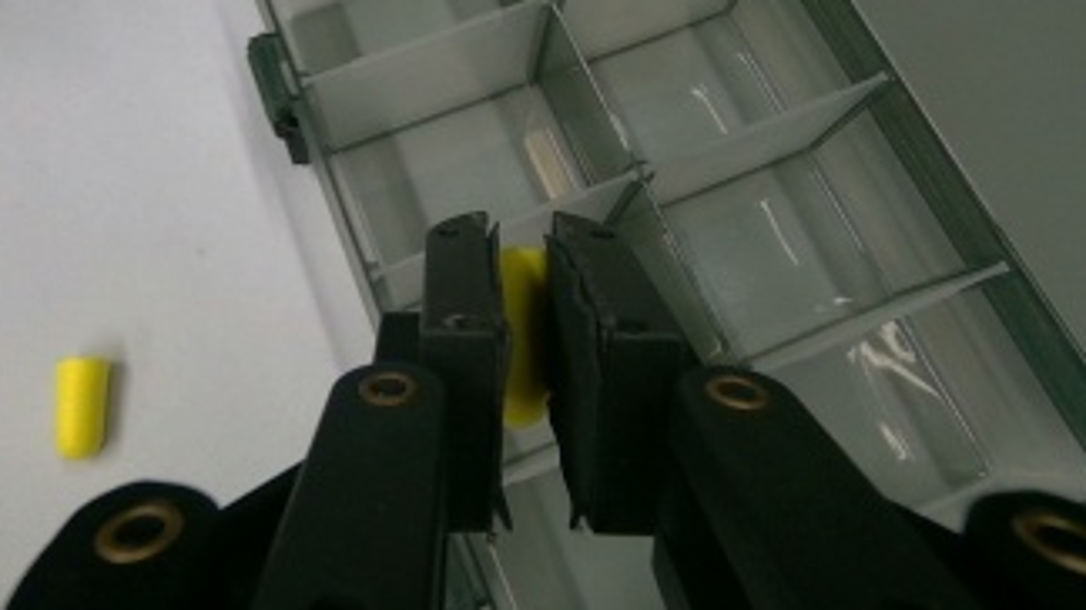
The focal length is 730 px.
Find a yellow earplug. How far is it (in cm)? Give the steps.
Location: (82, 373)
Edges: (83, 360), (83, 457)
Size in the image = 457 - 360 = 97 px
Physical size: about 2.3 cm
Distance = focal length * physical size / size in the image = 730 * 2.3 / 97 = 17.3 cm
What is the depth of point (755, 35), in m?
0.215
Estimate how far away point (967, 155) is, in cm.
20.1
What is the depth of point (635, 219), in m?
0.172
